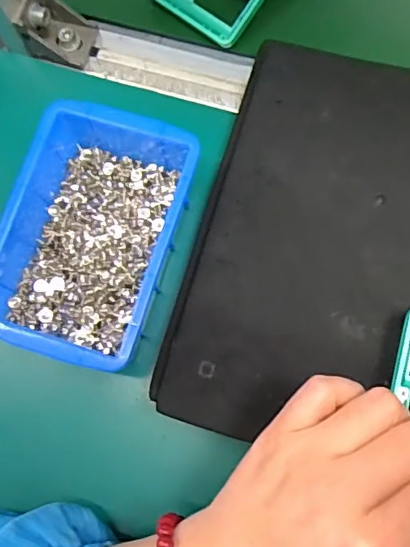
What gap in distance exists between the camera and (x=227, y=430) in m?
0.299

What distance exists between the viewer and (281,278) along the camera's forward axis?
0.321 metres

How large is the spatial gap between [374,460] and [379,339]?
0.356 feet

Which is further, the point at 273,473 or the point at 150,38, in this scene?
the point at 150,38

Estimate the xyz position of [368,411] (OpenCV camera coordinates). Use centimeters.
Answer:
(6.8, 5.8, 22.5)

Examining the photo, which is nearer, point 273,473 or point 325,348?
point 273,473

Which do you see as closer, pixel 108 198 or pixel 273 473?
pixel 273 473

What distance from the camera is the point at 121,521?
12.72 inches

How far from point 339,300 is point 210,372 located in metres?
0.086

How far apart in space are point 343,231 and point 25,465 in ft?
0.821

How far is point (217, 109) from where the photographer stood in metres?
0.383

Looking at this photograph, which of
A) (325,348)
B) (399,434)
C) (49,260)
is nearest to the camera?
(399,434)

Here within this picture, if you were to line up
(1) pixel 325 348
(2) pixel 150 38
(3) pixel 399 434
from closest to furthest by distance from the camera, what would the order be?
(3) pixel 399 434 < (1) pixel 325 348 < (2) pixel 150 38

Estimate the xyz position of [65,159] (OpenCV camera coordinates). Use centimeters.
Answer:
(-9.2, -7.5, 35.4)

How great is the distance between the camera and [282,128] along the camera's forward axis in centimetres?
34.2

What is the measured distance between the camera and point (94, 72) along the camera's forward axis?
391 millimetres

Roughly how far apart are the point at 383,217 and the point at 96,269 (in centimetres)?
18.1

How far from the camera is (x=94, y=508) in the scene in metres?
0.316

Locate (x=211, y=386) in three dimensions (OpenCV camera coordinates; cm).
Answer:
(0.3, 6.5, 30.7)

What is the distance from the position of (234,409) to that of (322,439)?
0.272 ft

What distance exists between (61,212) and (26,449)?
0.157 metres

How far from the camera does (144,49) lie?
0.396 meters

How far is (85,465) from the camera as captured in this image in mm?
342
